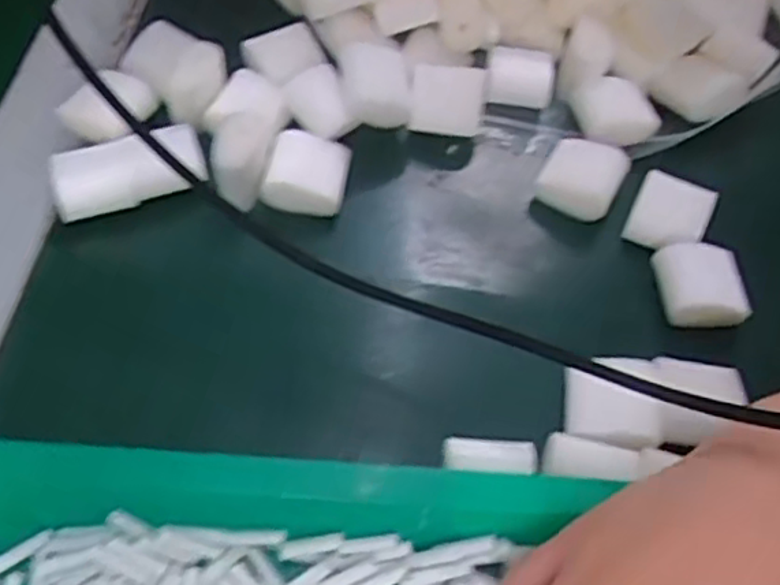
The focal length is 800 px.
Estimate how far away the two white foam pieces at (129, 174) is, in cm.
37.2
